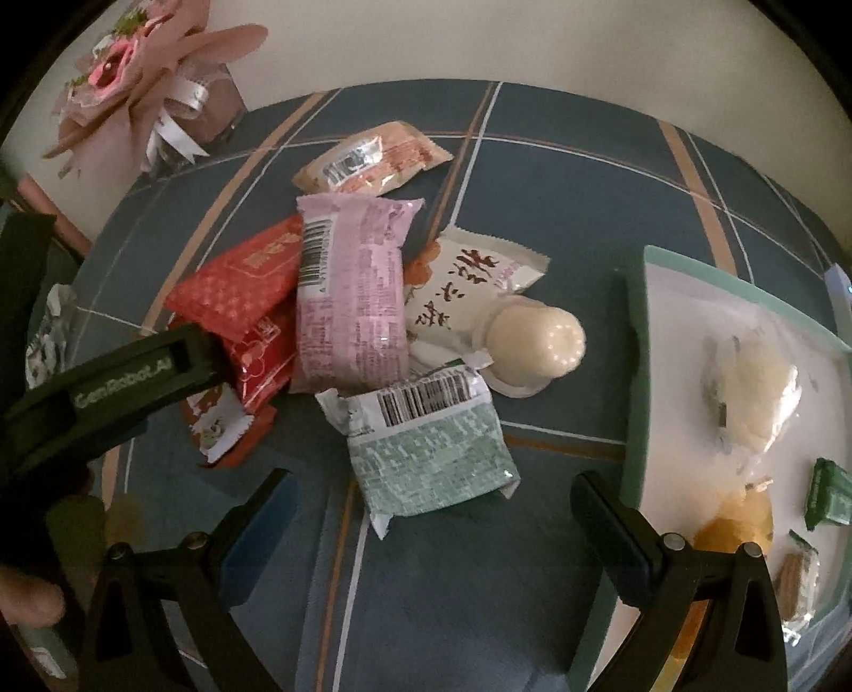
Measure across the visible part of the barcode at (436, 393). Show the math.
True size ≈ 3.2 cm
Endpoints: (381, 411), (467, 384)
Apparent size = √((467 - 381)² + (411 - 384)²) = 90 px
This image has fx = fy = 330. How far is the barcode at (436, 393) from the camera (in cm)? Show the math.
Distance from the camera = focal length · true size / apparent size = 330 · 3.2 / 90 = 11.7 cm
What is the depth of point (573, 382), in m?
0.149
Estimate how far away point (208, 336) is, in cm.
12.2
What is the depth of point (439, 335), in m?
0.152
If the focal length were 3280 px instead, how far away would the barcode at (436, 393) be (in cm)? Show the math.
Distance from the camera = focal length · true size / apparent size = 3280 · 3.2 / 90 = 116.6 cm
